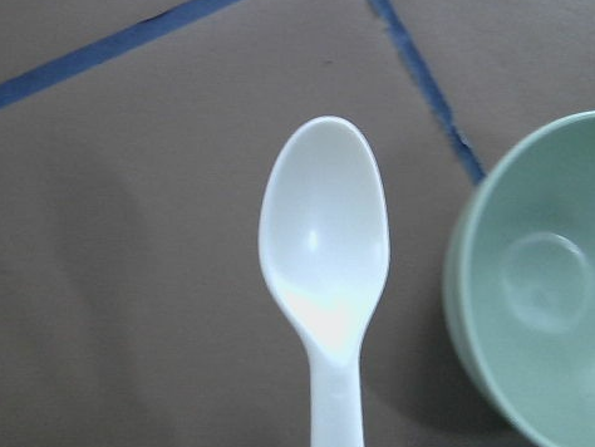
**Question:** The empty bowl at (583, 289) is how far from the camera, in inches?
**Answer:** about 11 in

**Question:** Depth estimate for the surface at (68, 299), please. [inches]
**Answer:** about 10 in

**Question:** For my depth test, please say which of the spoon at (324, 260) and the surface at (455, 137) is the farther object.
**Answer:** the surface at (455, 137)

